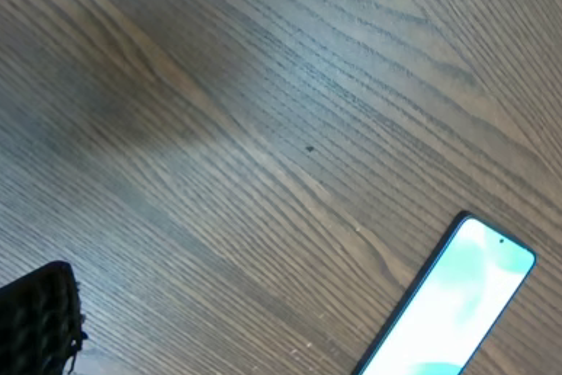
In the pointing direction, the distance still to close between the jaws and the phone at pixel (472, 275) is 18.2 centimeters.
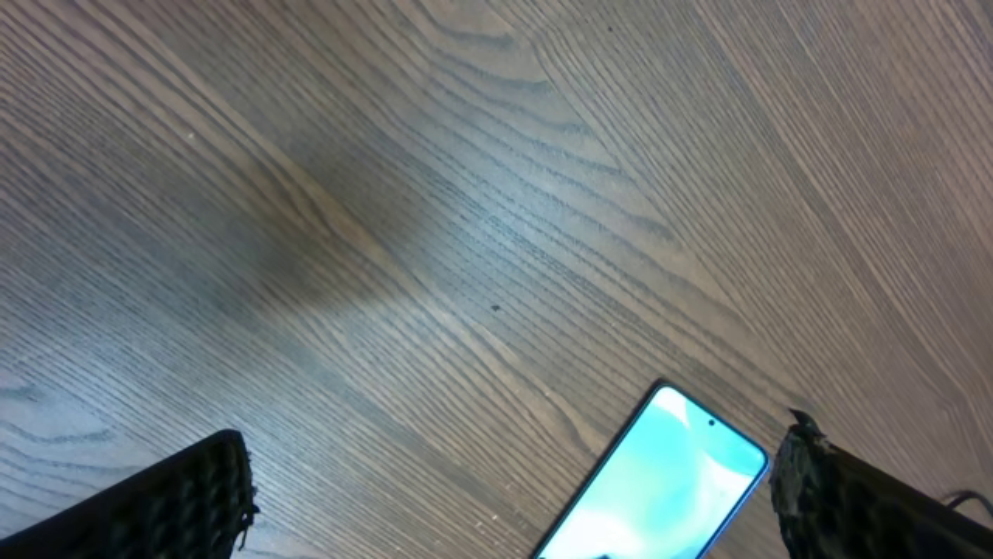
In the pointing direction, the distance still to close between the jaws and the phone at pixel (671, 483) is 18.2 centimeters.
